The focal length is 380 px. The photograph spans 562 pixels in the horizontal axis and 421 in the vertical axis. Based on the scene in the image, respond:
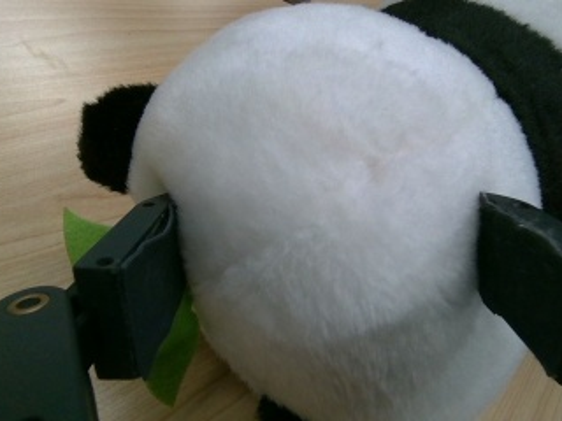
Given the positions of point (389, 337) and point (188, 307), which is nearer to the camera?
point (389, 337)

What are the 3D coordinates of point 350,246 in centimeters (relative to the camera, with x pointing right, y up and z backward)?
(1.5, -0.8, -8.0)

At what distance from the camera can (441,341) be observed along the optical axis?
0.084 metres

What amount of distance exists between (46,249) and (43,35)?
0.143 metres

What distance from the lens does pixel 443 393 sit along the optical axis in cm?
8.7

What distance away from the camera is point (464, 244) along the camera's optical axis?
8.6cm

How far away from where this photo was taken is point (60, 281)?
142 mm

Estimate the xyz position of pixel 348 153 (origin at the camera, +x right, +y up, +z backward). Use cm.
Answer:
(1.5, 1.3, -8.4)

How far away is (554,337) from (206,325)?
2.96 inches

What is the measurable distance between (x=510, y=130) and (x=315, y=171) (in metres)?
0.064

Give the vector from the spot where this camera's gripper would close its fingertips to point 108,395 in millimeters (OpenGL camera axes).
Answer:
(-69, -59, -14)

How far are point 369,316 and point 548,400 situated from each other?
169mm

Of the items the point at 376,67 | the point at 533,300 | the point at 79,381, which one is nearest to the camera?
the point at 79,381

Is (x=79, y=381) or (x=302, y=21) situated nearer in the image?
(x=79, y=381)

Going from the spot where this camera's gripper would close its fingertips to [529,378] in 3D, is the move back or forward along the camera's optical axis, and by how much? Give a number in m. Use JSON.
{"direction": "forward", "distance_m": 0.076}

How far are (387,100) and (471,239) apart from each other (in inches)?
1.48

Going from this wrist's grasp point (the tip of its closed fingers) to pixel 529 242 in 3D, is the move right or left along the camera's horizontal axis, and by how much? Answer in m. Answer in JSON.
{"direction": "right", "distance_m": 0.034}

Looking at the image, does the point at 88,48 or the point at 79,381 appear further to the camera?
the point at 88,48

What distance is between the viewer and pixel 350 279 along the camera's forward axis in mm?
80

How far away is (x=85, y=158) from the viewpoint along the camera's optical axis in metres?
0.177

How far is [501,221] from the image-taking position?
0.079 m

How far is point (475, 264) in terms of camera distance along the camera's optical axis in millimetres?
87

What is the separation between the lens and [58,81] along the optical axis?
202mm

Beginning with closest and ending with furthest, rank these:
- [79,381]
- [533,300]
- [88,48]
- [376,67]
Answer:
[79,381] < [533,300] < [376,67] < [88,48]

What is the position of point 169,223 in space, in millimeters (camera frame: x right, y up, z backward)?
(-25, -3, -88)

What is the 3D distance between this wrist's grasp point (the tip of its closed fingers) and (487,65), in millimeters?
68
